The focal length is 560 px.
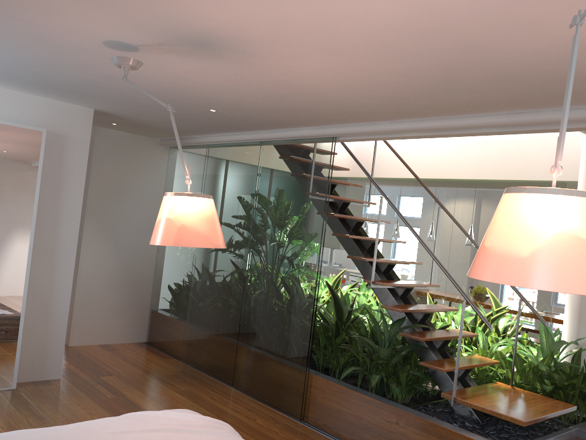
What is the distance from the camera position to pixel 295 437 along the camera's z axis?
4.14m

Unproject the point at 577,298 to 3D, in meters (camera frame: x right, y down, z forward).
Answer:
(2.23, 0.61, 4.45)

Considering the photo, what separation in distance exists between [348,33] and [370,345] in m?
2.95

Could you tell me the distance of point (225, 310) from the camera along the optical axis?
5343 mm

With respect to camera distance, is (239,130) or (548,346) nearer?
(548,346)

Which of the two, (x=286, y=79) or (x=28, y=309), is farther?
(x=28, y=309)

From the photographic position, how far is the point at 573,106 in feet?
9.87

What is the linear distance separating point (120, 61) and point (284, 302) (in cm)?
260

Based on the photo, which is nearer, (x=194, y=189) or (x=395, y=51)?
(x=395, y=51)

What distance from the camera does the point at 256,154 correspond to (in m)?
5.21

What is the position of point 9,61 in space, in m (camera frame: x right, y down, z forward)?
(-1.76, -0.98, 3.44)

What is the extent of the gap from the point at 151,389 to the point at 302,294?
157 cm

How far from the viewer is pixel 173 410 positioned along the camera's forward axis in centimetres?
283

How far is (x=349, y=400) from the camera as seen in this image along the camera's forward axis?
4213mm

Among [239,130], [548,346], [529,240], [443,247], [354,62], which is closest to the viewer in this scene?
[529,240]

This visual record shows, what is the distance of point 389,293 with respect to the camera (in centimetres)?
456

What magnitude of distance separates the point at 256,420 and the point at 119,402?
1.09 m

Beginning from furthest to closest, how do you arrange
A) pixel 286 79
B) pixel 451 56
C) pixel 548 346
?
pixel 548 346 > pixel 286 79 > pixel 451 56

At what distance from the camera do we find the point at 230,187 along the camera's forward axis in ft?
17.9

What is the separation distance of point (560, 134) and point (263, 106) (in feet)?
8.94

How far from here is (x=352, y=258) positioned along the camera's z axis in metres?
4.55

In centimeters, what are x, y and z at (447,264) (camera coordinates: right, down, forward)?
(176, 51, 644)

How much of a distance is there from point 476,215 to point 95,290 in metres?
4.24
